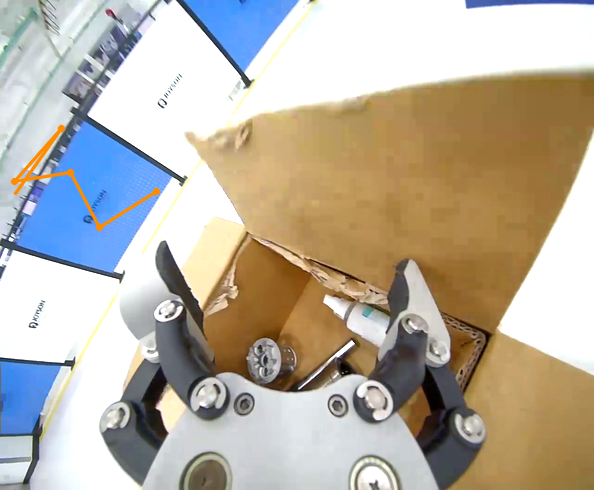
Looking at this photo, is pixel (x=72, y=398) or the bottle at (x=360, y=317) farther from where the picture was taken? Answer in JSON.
{"result": "pixel (x=72, y=398)"}
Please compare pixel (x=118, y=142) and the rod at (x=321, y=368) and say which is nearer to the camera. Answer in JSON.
{"result": "rod at (x=321, y=368)"}
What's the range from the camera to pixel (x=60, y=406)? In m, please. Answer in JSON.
{"result_m": 2.45}
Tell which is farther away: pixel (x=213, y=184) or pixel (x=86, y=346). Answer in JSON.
{"result": "pixel (x=86, y=346)"}
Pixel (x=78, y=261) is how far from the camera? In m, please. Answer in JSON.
{"result_m": 2.33}
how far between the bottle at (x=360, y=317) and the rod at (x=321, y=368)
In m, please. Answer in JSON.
{"result_m": 0.08}
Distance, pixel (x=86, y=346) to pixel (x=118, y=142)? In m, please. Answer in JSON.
{"result_m": 2.45}
